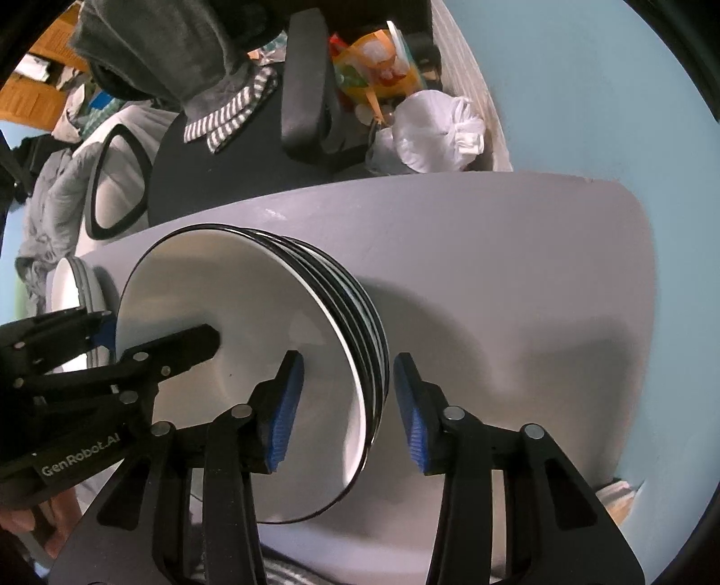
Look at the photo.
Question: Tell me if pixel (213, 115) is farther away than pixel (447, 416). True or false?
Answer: True

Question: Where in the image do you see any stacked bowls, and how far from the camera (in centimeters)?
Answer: (252, 360), 13.4 cm

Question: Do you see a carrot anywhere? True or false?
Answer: False

